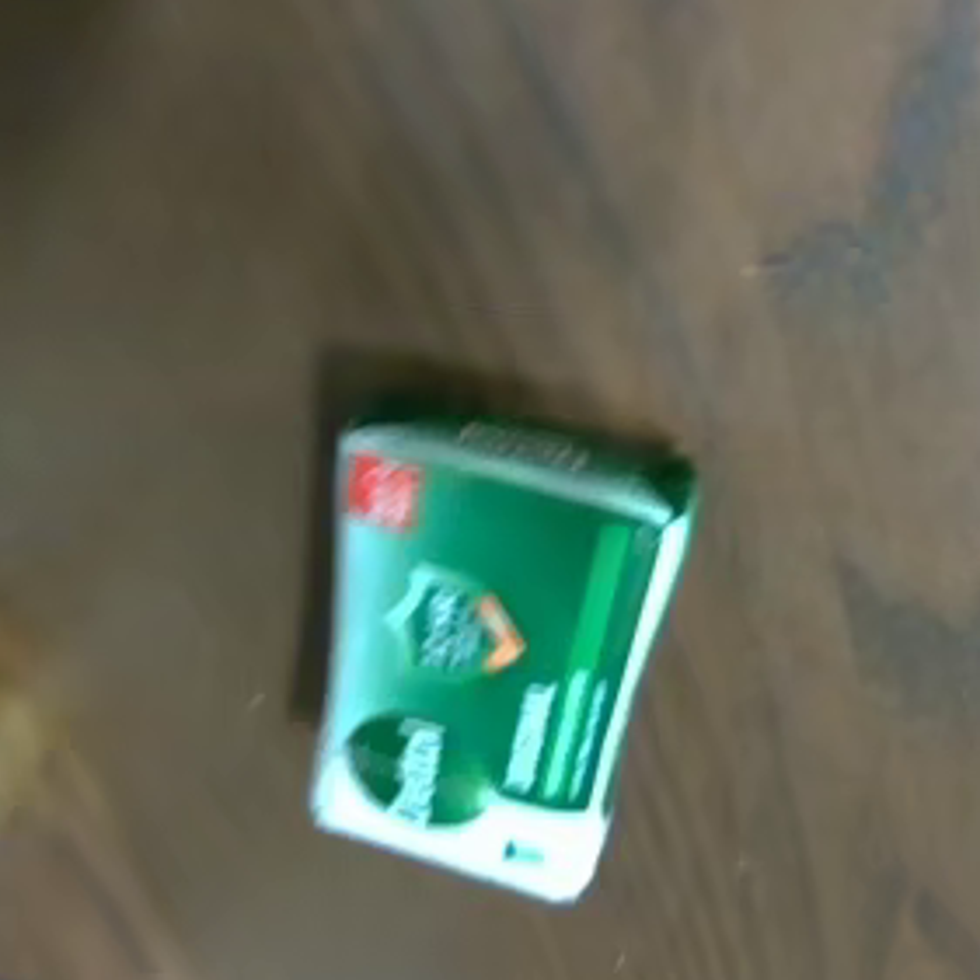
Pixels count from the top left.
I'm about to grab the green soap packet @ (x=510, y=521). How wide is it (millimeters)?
51 mm

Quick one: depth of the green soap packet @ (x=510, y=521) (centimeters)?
17.6 cm

